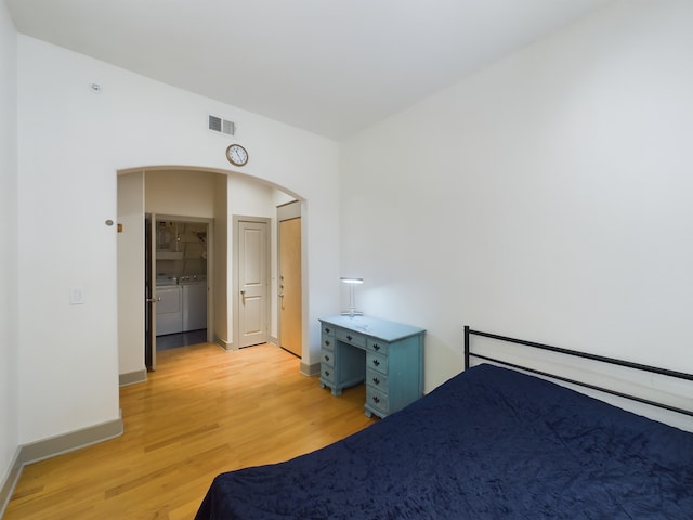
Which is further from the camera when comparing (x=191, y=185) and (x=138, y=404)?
(x=191, y=185)

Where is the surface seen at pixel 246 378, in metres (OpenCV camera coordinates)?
(-1.24, 1.47, 3.59)

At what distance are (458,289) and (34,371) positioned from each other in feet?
10.9

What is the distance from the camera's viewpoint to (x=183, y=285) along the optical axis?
5.94 meters

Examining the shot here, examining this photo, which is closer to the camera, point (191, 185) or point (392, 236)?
point (392, 236)

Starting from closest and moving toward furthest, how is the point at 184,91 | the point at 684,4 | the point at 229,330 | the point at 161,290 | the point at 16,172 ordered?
the point at 684,4 < the point at 16,172 < the point at 184,91 < the point at 229,330 < the point at 161,290

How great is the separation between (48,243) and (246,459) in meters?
2.18

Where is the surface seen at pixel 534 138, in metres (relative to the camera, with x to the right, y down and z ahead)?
(1.35, -0.88, 2.09)

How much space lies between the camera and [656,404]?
1588 mm

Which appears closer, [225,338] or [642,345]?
[642,345]

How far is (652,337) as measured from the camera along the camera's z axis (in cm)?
162

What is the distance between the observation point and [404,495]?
1.15 metres

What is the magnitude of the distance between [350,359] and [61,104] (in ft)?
11.1

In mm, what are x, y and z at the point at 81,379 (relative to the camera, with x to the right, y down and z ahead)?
(-2078, 939, 2271)

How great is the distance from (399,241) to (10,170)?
3056 mm

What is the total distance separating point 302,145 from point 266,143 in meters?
0.49

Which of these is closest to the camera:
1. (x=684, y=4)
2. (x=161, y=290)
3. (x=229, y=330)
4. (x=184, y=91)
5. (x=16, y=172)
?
(x=684, y=4)

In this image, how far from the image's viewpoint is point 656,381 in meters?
1.62

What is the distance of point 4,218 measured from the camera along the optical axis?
72.8 inches

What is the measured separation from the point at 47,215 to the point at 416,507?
2979 mm

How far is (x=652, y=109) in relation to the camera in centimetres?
163

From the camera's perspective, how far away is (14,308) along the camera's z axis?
1992 mm

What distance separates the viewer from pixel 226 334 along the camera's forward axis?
15.2 feet
